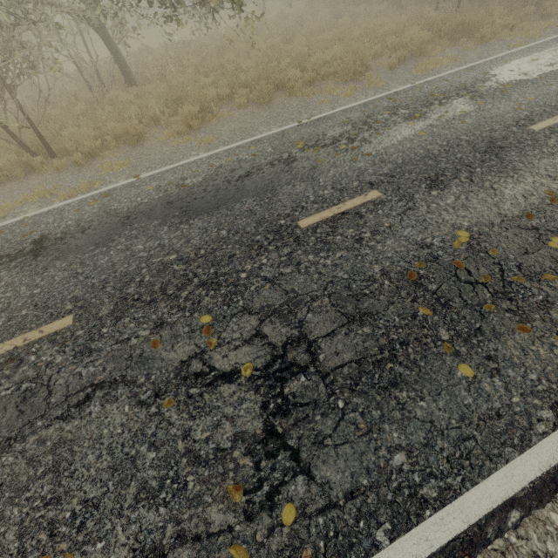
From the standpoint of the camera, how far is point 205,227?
184 inches

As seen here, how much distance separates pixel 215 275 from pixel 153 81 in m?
11.6

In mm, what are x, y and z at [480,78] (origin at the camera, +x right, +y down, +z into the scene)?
(5228, -5205, 7227)

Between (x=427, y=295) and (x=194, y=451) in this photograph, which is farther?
(x=427, y=295)

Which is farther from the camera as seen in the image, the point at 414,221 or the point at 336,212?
the point at 336,212

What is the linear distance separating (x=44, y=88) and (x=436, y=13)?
17.1m

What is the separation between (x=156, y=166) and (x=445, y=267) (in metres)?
6.67

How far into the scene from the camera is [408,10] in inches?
507

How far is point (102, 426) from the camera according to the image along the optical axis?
2879 millimetres

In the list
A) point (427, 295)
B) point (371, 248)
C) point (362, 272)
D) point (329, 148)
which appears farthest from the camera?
point (329, 148)

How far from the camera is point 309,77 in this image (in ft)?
29.5

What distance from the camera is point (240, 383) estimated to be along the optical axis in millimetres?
2992

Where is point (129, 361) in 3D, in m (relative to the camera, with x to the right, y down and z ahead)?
(-1.77, 0.97, 3.30)

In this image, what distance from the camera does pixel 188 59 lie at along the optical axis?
11.6m

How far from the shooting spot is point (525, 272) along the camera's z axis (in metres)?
3.42

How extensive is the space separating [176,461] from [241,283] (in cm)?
209

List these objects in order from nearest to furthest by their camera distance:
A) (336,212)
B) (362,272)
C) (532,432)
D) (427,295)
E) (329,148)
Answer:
1. (532,432)
2. (427,295)
3. (362,272)
4. (336,212)
5. (329,148)

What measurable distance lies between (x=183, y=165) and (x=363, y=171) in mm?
4003

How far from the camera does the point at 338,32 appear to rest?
11.9 meters

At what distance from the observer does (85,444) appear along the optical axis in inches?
110

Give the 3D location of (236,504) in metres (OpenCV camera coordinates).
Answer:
(-0.36, 1.92, 2.38)

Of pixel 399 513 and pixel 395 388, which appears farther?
pixel 395 388

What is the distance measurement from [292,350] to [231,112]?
8.16 m
